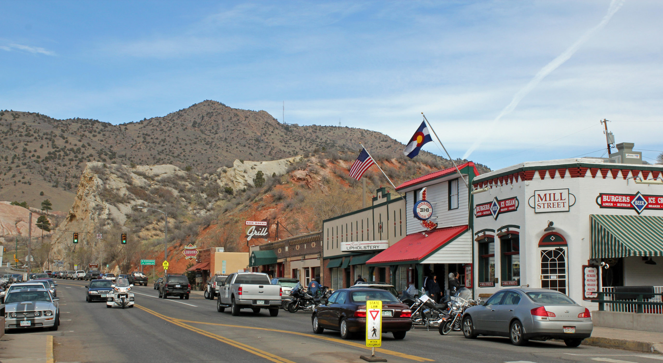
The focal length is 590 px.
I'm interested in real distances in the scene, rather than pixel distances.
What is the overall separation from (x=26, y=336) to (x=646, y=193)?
2167 centimetres

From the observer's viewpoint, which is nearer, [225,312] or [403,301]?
[403,301]

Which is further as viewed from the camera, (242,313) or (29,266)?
(29,266)

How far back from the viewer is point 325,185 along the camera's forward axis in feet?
259

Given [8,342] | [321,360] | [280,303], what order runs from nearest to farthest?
[321,360], [8,342], [280,303]

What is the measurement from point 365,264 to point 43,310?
20.2m

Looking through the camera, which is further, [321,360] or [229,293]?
[229,293]

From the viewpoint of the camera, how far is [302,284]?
46469mm

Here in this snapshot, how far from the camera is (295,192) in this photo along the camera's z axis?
76.8m

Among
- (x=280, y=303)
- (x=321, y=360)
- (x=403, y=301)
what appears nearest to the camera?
(x=321, y=360)

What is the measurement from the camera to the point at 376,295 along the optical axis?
16.6 meters

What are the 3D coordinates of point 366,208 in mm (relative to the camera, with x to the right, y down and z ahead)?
(2179, 1677, 37094)

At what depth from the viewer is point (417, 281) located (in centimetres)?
3012

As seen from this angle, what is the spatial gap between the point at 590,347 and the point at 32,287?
19.7m

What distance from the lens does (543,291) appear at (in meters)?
15.0

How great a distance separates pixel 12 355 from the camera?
12594 millimetres

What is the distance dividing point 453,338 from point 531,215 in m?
7.32

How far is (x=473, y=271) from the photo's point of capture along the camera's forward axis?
1037 inches

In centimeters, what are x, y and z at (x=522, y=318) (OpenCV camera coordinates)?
(470, 336, 1460)

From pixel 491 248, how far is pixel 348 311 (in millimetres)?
11073

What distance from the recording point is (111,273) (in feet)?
244

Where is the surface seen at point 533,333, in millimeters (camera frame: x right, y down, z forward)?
(4864, 3663, 14250)

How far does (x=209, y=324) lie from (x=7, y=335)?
655cm
